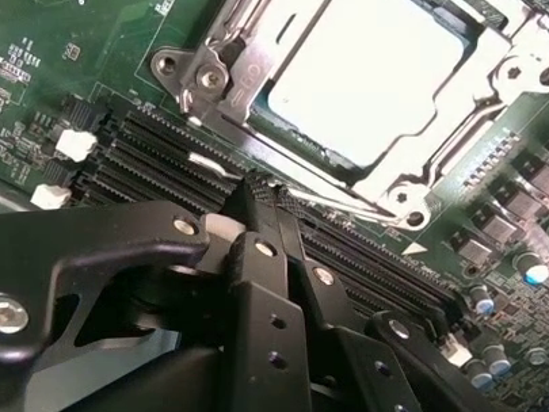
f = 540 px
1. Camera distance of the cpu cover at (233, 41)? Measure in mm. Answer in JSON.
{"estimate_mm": 149}
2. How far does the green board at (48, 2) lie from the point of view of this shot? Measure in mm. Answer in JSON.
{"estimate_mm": 147}
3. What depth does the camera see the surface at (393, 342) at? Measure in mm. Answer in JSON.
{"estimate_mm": 113}
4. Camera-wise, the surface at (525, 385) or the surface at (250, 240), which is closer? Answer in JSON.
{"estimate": "surface at (250, 240)"}
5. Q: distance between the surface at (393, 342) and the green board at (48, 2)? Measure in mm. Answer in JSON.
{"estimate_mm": 126}
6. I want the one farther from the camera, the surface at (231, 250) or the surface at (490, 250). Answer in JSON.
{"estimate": "surface at (490, 250)"}
